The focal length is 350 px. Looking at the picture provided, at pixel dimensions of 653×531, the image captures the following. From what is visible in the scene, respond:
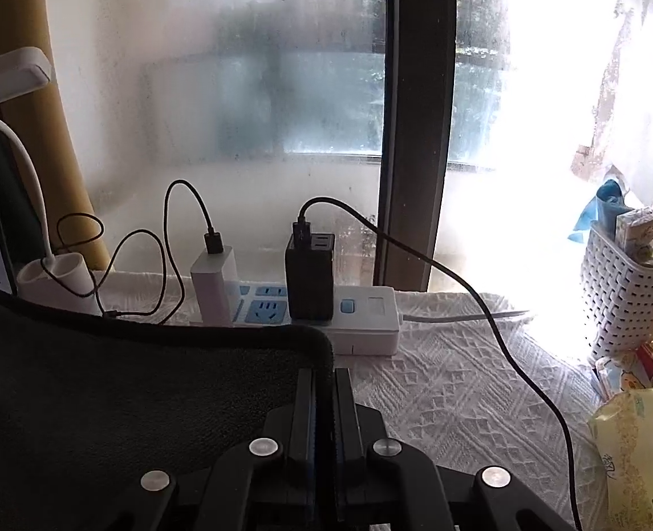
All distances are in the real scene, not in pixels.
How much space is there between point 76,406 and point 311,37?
17.56 inches

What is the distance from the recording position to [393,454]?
0.227 feet

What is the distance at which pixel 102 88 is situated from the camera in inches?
15.75

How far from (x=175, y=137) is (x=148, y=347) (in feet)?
1.310

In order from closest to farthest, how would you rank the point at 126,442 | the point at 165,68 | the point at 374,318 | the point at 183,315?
the point at 126,442, the point at 374,318, the point at 183,315, the point at 165,68

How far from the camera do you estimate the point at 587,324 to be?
0.937ft

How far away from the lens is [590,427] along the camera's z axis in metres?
0.194

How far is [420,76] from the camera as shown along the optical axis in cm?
35.0

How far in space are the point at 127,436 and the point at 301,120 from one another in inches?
16.51

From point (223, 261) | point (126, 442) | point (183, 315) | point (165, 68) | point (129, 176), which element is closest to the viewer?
point (126, 442)

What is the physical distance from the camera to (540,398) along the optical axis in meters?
0.246

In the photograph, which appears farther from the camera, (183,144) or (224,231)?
(224,231)

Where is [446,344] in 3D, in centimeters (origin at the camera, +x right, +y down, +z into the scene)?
(11.5, 7.4, 31.4)

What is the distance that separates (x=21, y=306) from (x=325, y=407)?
211 millimetres

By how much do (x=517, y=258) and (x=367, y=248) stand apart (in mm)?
235

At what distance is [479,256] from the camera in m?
0.481

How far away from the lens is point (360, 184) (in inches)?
18.95

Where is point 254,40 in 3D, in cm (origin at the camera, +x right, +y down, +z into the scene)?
(-9.1, -29.2, 38.0)

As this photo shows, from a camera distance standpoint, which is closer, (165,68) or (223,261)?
(223,261)

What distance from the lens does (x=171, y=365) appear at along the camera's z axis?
138 mm

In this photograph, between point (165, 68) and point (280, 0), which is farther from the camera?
point (165, 68)

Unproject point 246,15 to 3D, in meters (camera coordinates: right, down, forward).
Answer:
(-0.101, -0.324, 0.360)

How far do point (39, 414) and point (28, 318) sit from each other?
77mm
